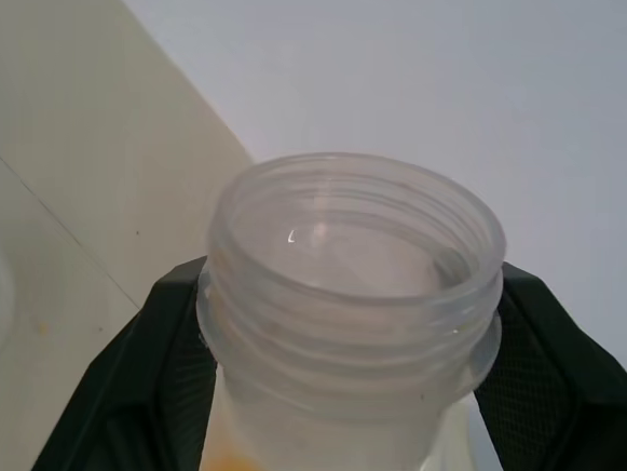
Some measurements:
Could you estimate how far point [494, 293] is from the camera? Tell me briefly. About 73 mm.
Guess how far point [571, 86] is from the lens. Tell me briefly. About 377 mm from the camera.
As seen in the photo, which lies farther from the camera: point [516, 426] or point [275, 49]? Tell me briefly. Point [275, 49] sits farther back.
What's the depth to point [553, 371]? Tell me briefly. I'd say 62 mm.
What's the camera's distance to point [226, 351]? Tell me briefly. That's 72 mm.
